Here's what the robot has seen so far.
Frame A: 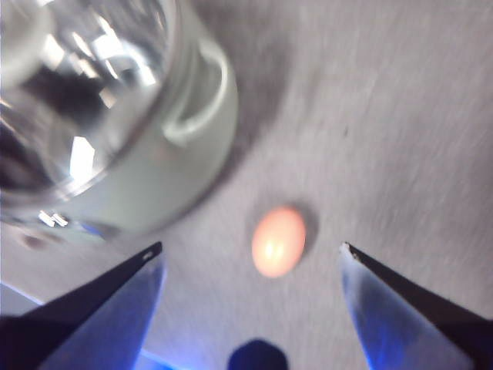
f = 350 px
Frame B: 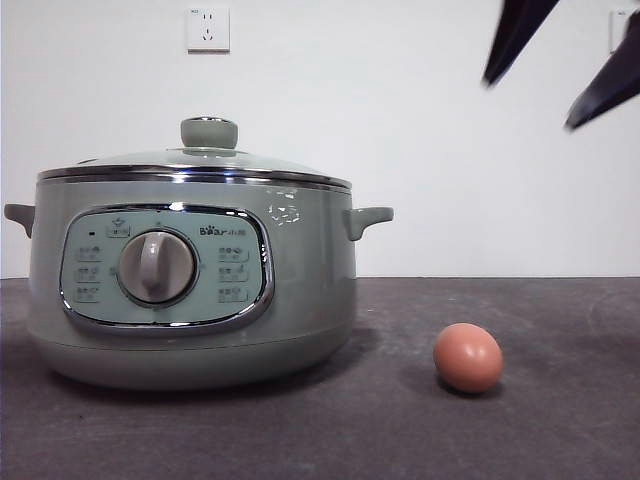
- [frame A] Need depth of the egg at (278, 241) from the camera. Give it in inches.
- Roughly 11 inches from the viewpoint.
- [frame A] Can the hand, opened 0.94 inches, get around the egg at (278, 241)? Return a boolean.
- False
